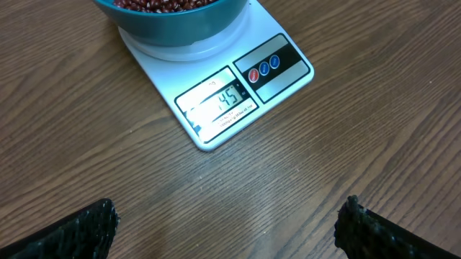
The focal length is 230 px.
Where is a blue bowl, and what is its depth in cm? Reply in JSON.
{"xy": [171, 29], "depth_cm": 18.3}
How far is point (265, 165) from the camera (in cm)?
23.8
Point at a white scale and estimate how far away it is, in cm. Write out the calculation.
Pixel: (223, 78)
Edge pixels: (160, 93), (271, 15)
Apparent size = sqrt((271 - 160)**2 + (93 - 15)**2) = 136 px
Actual size ~ 15.2 cm
Depth = focal length * actual size / apparent size = 230 * 15.2 / 136 = 25.7 cm
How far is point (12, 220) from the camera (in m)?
0.214
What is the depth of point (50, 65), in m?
0.262
